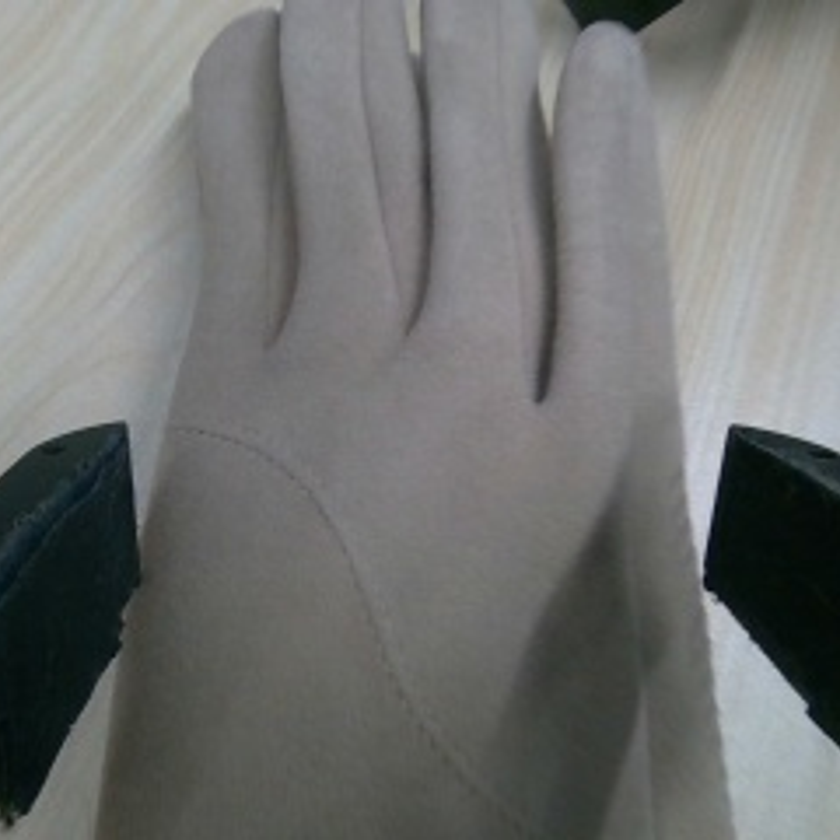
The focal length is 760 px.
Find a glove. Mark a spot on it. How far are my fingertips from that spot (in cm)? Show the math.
Where the fingertips would meet: pixel (422, 470), depth ≈ 11.4 cm
Glove: pixel (404, 488), depth ≈ 11.3 cm
Ahead = object depth − fingertip depth = 11.3 − 11.4 = -0.1 cm
Right of the fingertips ≈ -0.3 cm
Down from the fingertips ≈ 0.3 cm
Distance = √(ahead² + right² + down²) = √((-0.1)² + (-0.3)² + 0.3²) = 0.4 cm
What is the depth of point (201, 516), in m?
0.111
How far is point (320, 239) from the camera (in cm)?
14.5
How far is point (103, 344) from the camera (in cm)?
15.2
